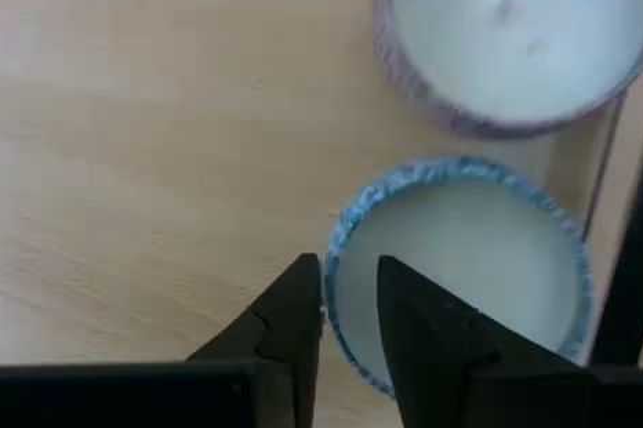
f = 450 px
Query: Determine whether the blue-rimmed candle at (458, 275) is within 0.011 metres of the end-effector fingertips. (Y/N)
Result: N
